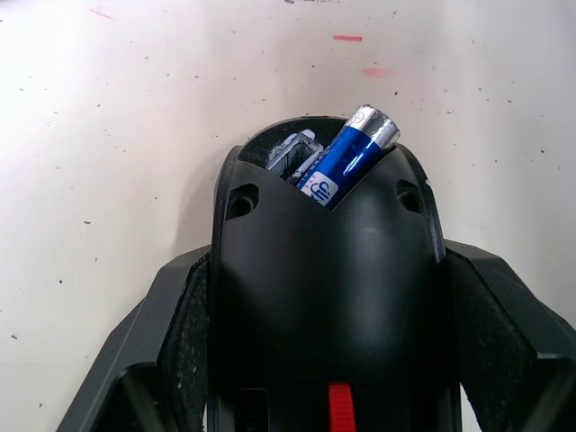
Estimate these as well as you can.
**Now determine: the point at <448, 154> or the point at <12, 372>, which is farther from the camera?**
The point at <448, 154>

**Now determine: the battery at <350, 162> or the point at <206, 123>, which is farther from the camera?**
The point at <206, 123>

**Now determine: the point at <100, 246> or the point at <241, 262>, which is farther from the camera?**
The point at <100, 246>

